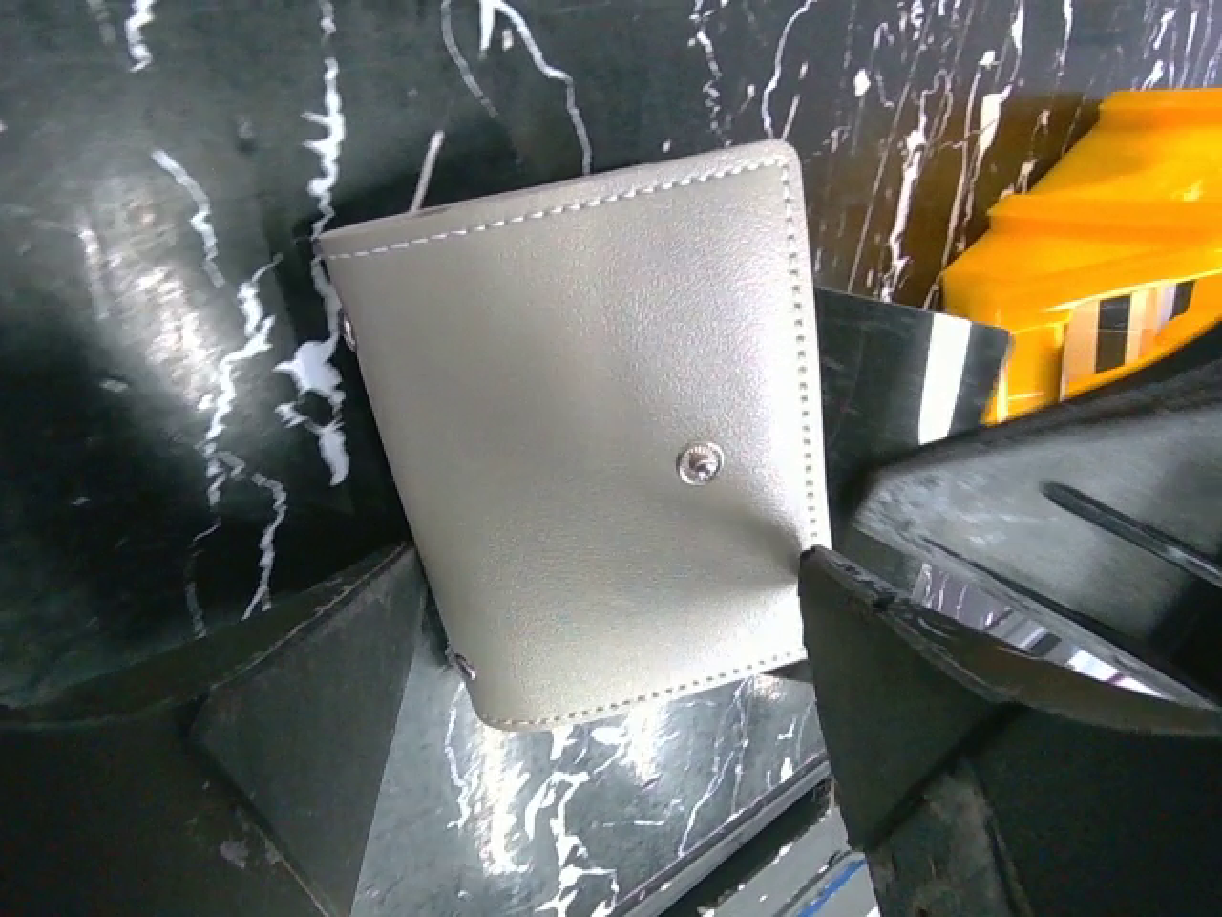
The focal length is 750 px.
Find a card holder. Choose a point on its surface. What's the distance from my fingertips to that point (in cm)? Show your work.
Where the fingertips would meet: at (604, 562), depth ≈ 14.9 cm
Card holder: at (587, 352), depth ≈ 12.5 cm
Forward = object depth - fingertip depth = 12.5 - 14.9 = -2.4 cm
Right of the fingertips ≈ -0.3 cm
Down from the fingertips ≈ -3.8 cm
Distance = sqrt(forward^2 + right^2 + down^2) = sqrt((-2.4)^2 + (-0.3)^2 + (-3.8)^2) = 4.5 cm
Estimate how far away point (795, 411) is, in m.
0.136
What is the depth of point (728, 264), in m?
0.124
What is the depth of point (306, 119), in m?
0.115
